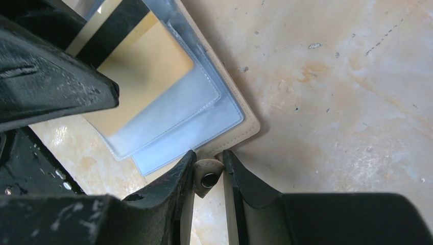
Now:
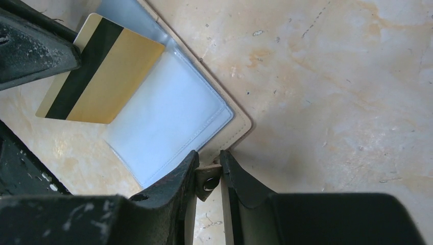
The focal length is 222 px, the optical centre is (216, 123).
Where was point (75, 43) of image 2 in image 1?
moved
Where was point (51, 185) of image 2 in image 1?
[64, 183]
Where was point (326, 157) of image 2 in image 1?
[379, 185]
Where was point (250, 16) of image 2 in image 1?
[307, 27]
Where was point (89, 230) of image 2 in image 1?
on the gripper
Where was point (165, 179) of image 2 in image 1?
on the gripper
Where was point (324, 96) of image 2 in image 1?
[384, 120]
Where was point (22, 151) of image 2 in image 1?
[36, 145]
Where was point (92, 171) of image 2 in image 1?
[111, 173]
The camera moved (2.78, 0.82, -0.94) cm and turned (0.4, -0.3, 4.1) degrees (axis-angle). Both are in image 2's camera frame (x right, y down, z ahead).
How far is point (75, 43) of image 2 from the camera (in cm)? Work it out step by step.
In image 1: it moved, so can't triangulate
Estimated depth ≈ 12.2 cm
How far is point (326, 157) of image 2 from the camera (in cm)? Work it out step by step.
In image 1: (379, 185)
Lens distortion: small
Corrected for the turn = (379, 185) rotated by (-0.4, 0.3, -4.1) degrees = (385, 175)
Disparity in x = 385 − 326 = 59 px
Pixels from centre = 385 − 216 = 169 px
Depth = (focal length × move right − pixels from centre × move ahead) ÷ disparity = (222 × 2.78 − 169 × (-0.94)) ÷ 59 = (617.16 − (-158.86)) ÷ 59 = 776.02 ÷ 59 = 13.2 cm
